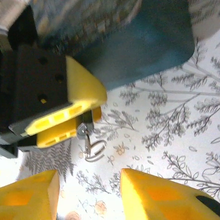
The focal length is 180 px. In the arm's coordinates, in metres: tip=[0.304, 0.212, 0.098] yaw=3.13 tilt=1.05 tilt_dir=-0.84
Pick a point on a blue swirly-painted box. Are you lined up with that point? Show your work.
Blue swirly-painted box: pixel (146, 41)
Spot straight below the gripper: (167, 168)
Gap right in the image ~ 0.026 m (measured parallel to the ground, though from here the point appears left of the landing spot)
Gap up in the image ~ 0.079 m
Image right, in the arm's axes = (cos(yaw), sin(yaw)) = (cos(3.13), sin(3.13)) = (-1.000, 0.012)
Image up, in the arm's axes = (-sin(yaw), cos(yaw)) = (-0.012, -1.000)
Move = gap right * image right + gap up * image up = 0.026 * (-1.000, 0.012) + 0.079 * (-0.012, -1.000) = (-0.027, -0.079) m
Target = tip + move = (0.304, 0.212) + (-0.027, -0.079) = (0.277, 0.133) m
Length of the move = sqrt((-0.027)**2 + (-0.079)**2) = 0.083 m
Lined up (within 0.02 m)? 0.083 >= 0.02, so no
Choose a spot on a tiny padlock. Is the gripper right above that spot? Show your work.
Tiny padlock: pixel (85, 131)
Spot straight below the gripper: (167, 168)
Gap right in the image ~ -0.032 m
Gap up in the image ~ 0.030 m
Image right, in the arm's axes = (cos(yaw), sin(yaw)) = (cos(3.13), sin(3.13)) = (-1.000, 0.012)
Image up, in the arm's axes = (-sin(yaw), cos(yaw)) = (-0.012, -1.000)
Move = gap right * image right + gap up * image up = -0.032 * (-1.000, 0.012) + 0.030 * (-0.012, -1.000) = (0.032, -0.030) m
Target = tip + move = (0.304, 0.212) + (0.032, -0.030) = (0.336, 0.182) m
Length of the move = sqrt(0.032**2 + (-0.030)**2) = 0.044 m
Lined up (within 0.02 m)? 0.044 >= 0.02, so no
